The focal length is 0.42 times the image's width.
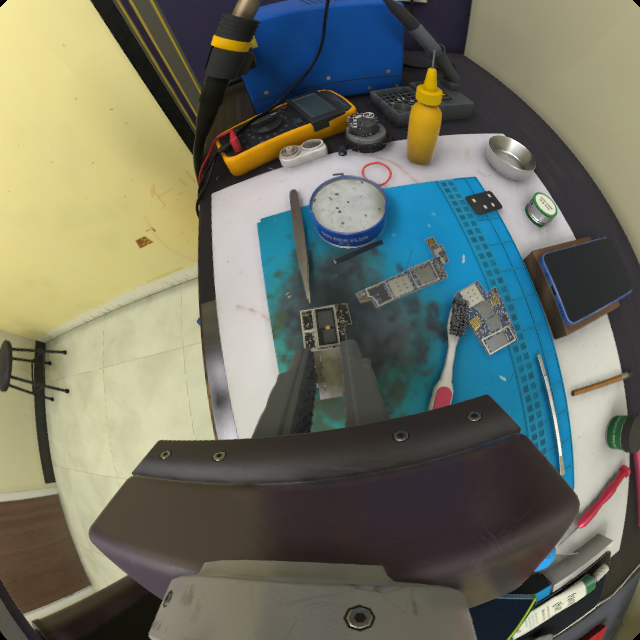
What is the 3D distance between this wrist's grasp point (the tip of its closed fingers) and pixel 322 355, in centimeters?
0.8

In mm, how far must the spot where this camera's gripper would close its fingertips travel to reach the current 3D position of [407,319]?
77

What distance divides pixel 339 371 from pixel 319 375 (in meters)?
0.014

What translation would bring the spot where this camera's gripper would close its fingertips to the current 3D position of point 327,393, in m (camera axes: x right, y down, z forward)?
(-0.001, 0.023, -0.001)

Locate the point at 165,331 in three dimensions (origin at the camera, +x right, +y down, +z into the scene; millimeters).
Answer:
(-717, 53, 1111)

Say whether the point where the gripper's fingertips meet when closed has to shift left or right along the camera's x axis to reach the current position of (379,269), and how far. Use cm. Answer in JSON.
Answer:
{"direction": "right", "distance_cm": 4.6}

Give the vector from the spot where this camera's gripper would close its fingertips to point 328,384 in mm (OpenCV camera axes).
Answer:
(0, 17, 0)

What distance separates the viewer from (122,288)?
1038mm

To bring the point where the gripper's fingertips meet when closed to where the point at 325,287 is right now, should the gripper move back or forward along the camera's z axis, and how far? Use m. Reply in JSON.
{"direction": "forward", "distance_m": 0.045}

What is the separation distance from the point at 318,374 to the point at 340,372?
0.61 inches

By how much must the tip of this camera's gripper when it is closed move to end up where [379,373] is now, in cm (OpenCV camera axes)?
(4.1, 1.4, 2.0)

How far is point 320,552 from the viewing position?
0.112ft

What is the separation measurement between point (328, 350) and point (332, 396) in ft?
0.107

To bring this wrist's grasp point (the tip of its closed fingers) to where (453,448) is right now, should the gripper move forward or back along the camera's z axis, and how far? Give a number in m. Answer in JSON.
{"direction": "back", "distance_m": 0.131}

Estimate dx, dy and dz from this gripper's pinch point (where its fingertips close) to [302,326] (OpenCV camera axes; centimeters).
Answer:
(-2.0, -2.2, 3.7)

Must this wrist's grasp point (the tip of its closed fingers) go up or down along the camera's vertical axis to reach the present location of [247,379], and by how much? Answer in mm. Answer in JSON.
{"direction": "down", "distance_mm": 23}

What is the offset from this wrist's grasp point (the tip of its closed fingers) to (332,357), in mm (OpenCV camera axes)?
(3, -1, 5)

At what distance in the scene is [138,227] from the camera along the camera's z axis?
734 mm

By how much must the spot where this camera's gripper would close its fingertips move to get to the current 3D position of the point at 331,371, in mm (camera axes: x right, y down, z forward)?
(2, 8, 2)

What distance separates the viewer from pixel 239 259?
9.98 inches
